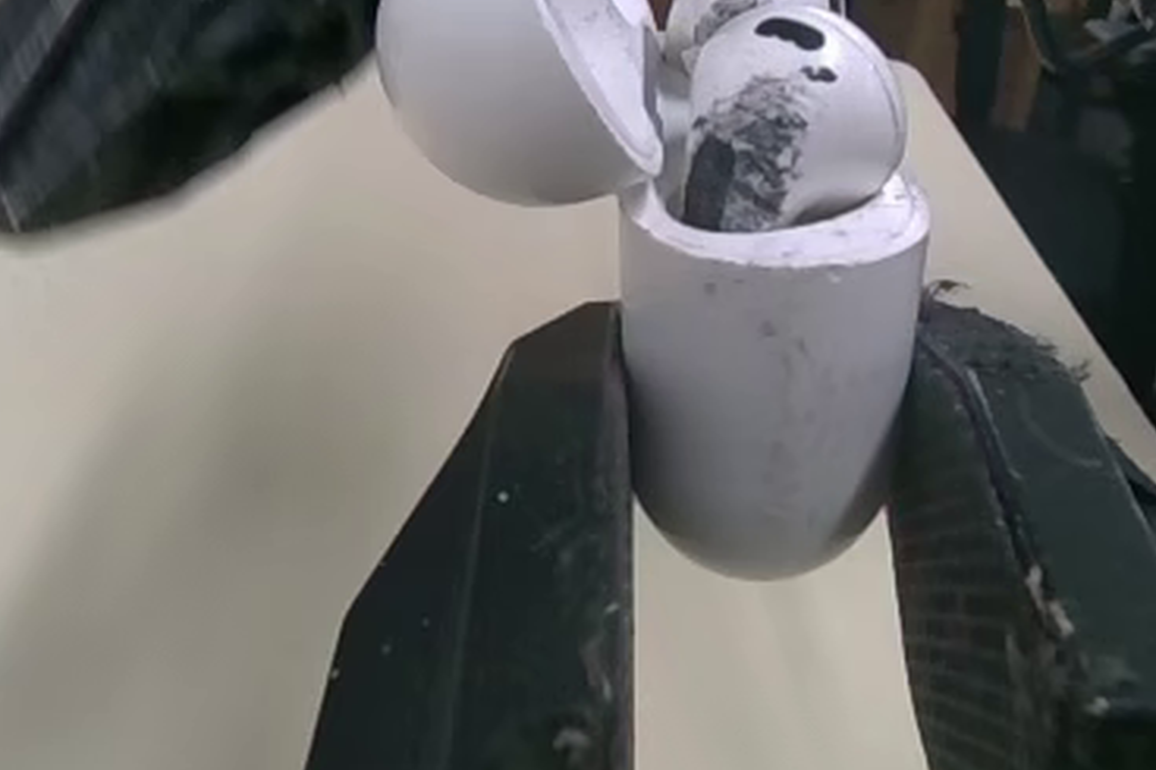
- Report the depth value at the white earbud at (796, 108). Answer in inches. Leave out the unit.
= 3.0
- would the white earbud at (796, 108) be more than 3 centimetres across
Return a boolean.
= False
